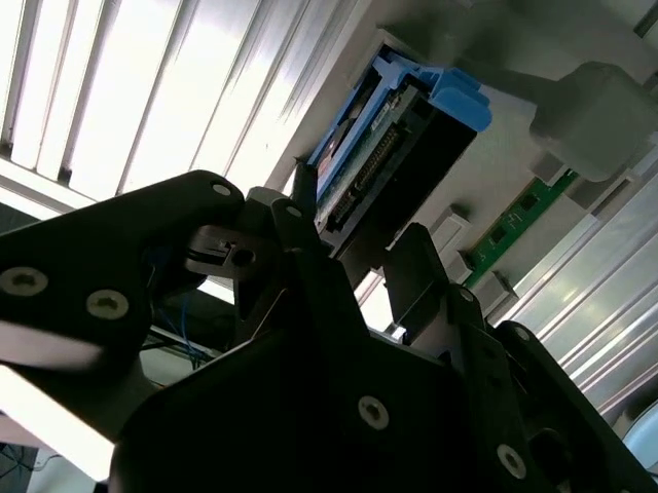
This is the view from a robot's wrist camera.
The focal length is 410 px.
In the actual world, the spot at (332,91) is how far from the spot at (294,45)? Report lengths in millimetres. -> approx. 35 mm
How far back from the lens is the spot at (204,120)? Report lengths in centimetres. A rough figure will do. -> approx. 27 cm
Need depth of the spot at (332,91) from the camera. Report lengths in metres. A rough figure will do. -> approx. 0.26 m
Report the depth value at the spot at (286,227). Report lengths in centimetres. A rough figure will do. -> approx. 11 cm
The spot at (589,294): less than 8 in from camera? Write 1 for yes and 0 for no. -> 0
